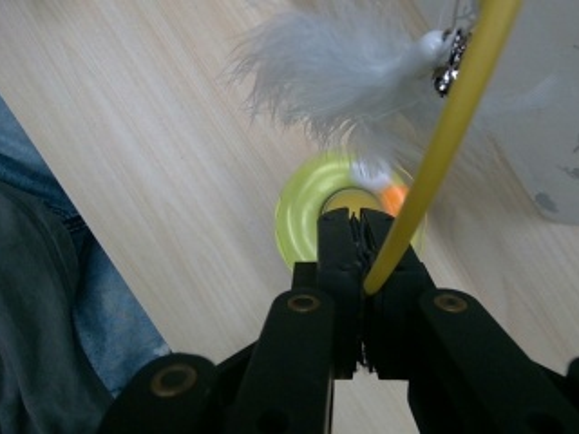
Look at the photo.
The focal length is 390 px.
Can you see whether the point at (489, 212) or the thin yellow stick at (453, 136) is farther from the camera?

point at (489, 212)

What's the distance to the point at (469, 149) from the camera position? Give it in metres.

0.295

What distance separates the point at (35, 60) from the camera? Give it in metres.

0.328

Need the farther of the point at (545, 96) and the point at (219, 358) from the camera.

point at (219, 358)

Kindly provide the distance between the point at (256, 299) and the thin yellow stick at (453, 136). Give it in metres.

0.279

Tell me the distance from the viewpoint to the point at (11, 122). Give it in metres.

0.360

